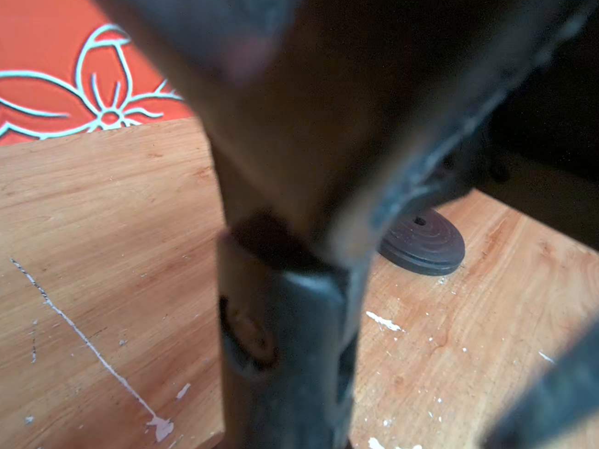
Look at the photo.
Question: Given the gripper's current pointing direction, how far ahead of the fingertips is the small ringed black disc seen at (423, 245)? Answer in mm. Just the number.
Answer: 212

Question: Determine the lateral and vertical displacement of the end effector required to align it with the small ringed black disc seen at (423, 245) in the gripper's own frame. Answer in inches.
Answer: right 5.6, then down 2.6

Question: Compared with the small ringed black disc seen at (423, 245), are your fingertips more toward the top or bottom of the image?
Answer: bottom

